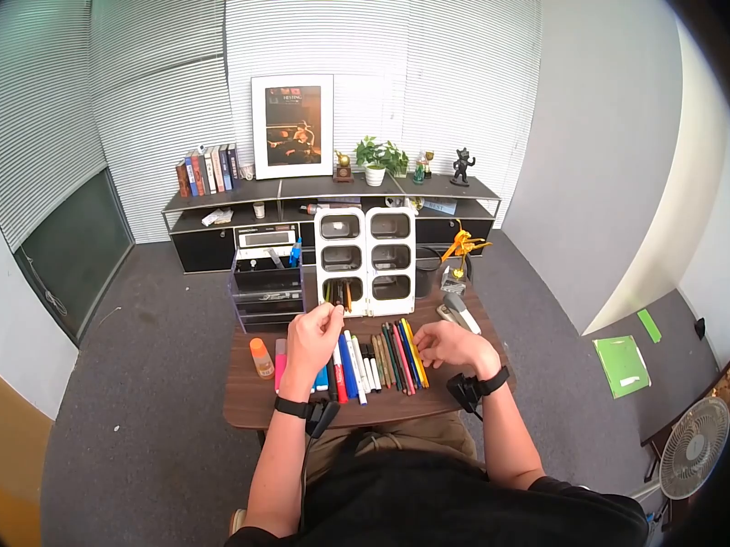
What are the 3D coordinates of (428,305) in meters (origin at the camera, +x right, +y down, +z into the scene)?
(0.155, 0.076, 0.665)

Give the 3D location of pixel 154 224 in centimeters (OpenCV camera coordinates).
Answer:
(-167.3, -39.9, 176.2)

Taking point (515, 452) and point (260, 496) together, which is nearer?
point (260, 496)

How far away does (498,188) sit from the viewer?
2.343m

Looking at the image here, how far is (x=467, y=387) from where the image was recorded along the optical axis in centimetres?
40.7

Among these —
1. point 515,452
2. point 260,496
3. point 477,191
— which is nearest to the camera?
point 260,496

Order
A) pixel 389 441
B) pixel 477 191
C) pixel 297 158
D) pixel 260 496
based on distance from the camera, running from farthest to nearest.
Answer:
pixel 477 191
pixel 297 158
pixel 389 441
pixel 260 496

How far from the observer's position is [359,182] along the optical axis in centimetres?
179.6

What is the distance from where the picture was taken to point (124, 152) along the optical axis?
1366 millimetres

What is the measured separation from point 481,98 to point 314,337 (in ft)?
7.779

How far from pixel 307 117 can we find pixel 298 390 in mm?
1683

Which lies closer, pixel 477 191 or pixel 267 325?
pixel 267 325

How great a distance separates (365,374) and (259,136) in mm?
1645

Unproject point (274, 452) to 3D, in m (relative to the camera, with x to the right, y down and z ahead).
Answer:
(-0.131, 0.278, 0.352)

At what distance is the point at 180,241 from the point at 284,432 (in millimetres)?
1635

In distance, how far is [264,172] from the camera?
5.547ft

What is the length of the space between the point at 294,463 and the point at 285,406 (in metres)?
0.098

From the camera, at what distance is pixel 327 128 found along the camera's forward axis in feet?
5.372

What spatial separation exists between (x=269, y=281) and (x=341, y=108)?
1.543m

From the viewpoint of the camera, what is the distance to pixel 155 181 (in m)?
1.596

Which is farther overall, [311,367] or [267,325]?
[267,325]

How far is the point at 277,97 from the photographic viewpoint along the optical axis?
1.450m

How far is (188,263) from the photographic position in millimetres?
1615
